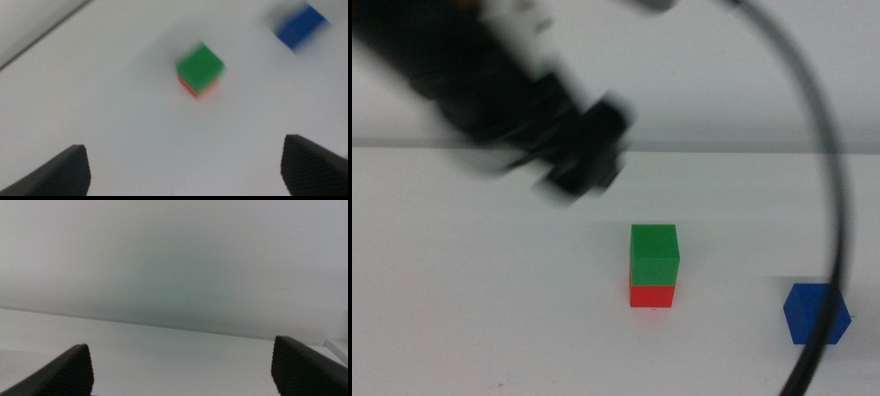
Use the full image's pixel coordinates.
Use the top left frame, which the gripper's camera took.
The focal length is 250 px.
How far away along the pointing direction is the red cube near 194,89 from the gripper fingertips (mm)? 255 mm
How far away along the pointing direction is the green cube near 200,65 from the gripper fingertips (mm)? 232 mm
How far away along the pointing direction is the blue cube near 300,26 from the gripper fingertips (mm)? 303 mm
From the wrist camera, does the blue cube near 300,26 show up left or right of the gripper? Right
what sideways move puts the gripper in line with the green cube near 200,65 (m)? Right 0.033 m
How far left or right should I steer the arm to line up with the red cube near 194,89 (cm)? Right 2.8 cm
